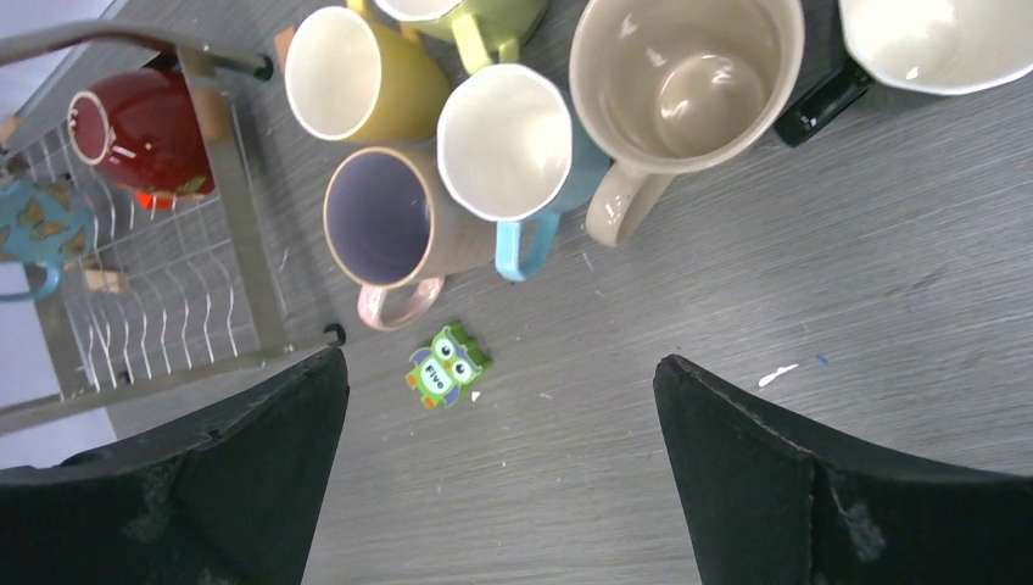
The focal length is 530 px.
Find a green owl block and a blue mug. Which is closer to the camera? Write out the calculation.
Green owl block: pixel (450, 362), depth ≈ 43.5 cm
Blue mug: pixel (48, 228), depth ≈ 54.6 cm
Comparison: 43.5 < 54.6
Closer: green owl block
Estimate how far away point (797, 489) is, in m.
0.078
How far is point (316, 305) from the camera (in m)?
0.517
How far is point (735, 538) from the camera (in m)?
0.098
